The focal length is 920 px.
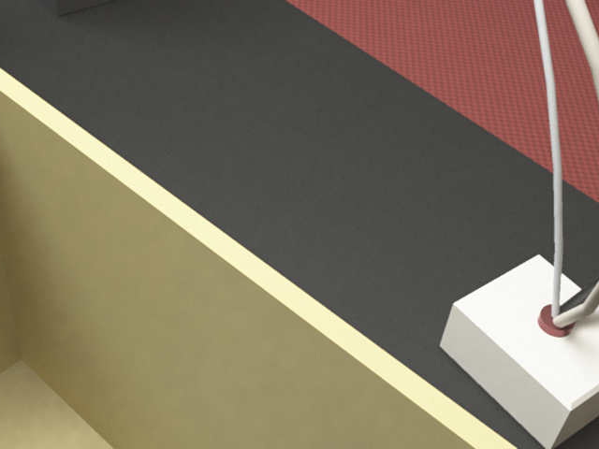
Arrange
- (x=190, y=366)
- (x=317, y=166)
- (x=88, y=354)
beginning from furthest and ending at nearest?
1. (x=317, y=166)
2. (x=88, y=354)
3. (x=190, y=366)

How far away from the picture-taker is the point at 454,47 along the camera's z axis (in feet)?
5.95

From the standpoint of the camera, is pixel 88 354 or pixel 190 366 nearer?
pixel 190 366

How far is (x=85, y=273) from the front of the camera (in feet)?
1.08

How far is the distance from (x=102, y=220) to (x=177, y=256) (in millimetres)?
37

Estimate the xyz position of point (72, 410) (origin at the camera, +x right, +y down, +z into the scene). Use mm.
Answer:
(-103, 84, 412)

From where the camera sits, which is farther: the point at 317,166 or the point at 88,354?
the point at 317,166

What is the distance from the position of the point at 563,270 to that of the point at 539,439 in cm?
11.8

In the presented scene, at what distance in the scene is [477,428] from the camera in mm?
226

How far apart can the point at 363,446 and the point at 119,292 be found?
108mm

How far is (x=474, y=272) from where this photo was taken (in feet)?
1.65

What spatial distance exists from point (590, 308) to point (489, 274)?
0.12m

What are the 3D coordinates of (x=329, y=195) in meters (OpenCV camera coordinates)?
(0.018, -0.017, 0.537)

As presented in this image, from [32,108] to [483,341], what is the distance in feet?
0.78

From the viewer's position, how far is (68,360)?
1.263 ft

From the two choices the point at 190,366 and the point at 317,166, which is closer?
the point at 190,366

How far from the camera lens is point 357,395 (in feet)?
0.81

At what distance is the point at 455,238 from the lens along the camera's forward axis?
52.2 cm

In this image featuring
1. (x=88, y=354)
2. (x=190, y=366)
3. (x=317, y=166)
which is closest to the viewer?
(x=190, y=366)

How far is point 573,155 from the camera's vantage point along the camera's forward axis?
1.60 m

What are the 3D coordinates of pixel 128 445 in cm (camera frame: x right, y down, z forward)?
(-7.2, 9.4, 38.5)

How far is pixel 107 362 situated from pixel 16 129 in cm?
10.0

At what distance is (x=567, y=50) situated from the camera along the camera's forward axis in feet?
6.04
